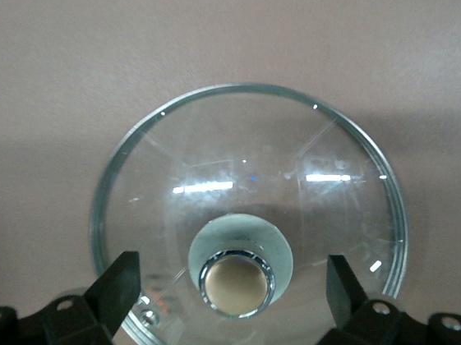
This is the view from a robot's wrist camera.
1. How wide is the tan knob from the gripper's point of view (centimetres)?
3.6 centimetres
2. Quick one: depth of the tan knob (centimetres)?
18.1 centimetres
